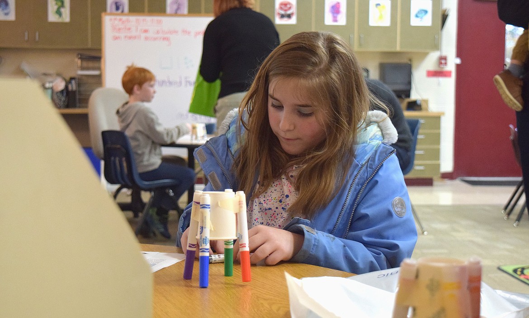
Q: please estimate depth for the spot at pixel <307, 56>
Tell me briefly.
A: Maybe 1.67 m.
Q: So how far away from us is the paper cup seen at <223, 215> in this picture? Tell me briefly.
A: It's 1.24 m away.
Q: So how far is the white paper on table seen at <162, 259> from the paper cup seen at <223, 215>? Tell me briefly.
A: Roughly 0.22 m.
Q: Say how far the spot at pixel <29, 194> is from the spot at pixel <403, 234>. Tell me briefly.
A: The distance is about 0.84 m.
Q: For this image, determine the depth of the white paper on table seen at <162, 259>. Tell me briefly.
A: Roughly 1.41 m.
